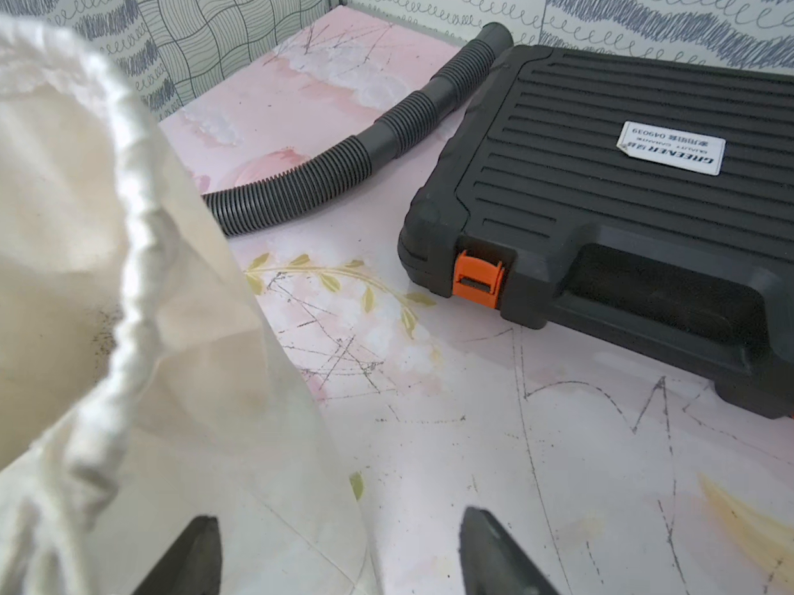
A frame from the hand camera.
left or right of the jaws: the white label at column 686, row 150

Right

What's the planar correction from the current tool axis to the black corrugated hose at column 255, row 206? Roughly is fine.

9 cm to the left / 4 cm down

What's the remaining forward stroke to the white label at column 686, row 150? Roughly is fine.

Approx. 28 cm

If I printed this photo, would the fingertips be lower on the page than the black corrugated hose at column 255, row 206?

Yes

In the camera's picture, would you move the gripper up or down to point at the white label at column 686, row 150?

Up

